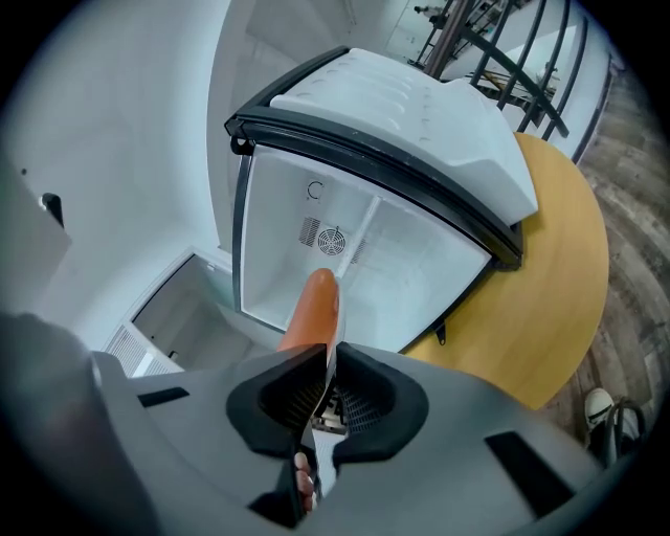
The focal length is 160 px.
Q1. From where the camera stands, is the sausage at (312, 310) or point (228, 307) closer?
A1. sausage at (312, 310)

Q2. From where the camera stands, is point (445, 339) or point (291, 255) closer?
A2. point (445, 339)

Q3. From where the camera stands, is point (205, 183) or point (357, 153) closer?
A3. point (357, 153)

Q4. From where the camera stands, is point (206, 179) or point (197, 217) closer?
A4. point (206, 179)

Q5. So how far is the sausage at (312, 310) from point (445, 339)? I need it in inches. Leave out the unit.
A5. 12.7

Q6. Give me the direct distance from point (291, 255) to point (228, 307). I need it in inches. Leave out the unit.
A6. 72.7

Q7. What is the true 3D distance from point (357, 153) to point (206, 179)? I need it in inches. Leave out the unit.
A7. 57.7

Q8. What is the true 3D distance from point (205, 183) to point (197, 217)? I need it in inches. Leave out the unit.
A8. 16.3

